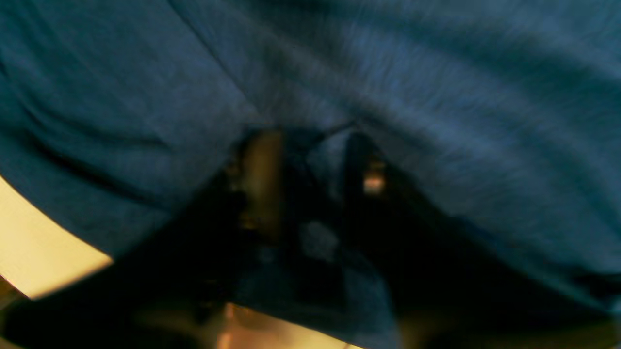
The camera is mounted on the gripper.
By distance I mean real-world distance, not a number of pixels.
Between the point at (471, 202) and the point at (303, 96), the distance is 8.7 centimeters.
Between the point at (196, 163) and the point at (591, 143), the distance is 16.3 centimeters.
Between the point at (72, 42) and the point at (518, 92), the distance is 18.4 centimeters.
